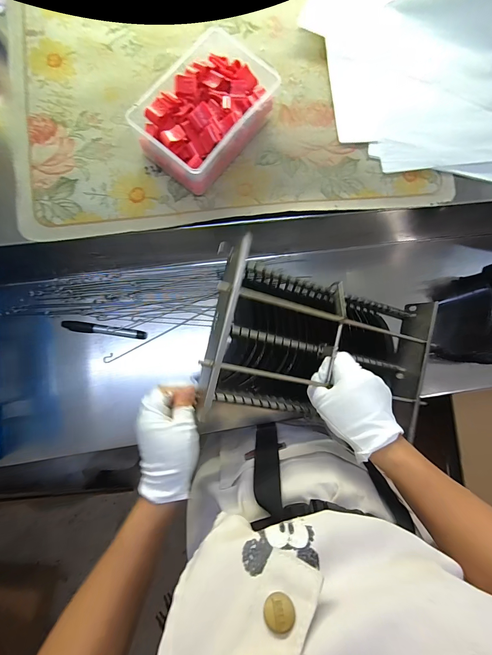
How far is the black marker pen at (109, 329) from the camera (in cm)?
50.2
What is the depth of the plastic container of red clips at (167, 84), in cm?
38.9
